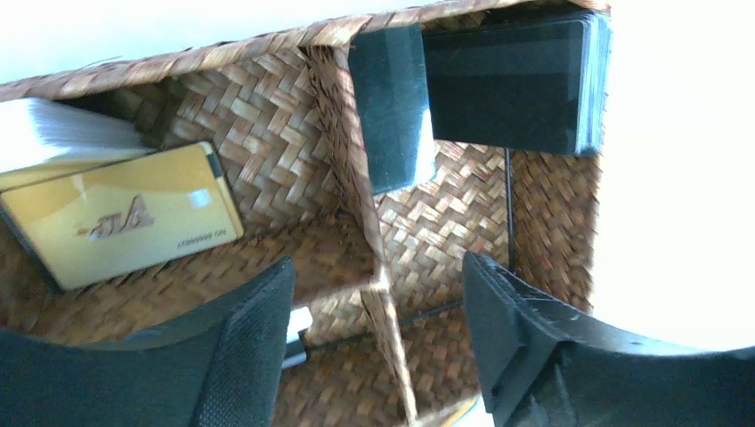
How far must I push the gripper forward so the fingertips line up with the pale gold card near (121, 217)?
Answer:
around 3.6 centimetres
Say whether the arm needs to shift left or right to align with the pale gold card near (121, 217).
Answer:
left
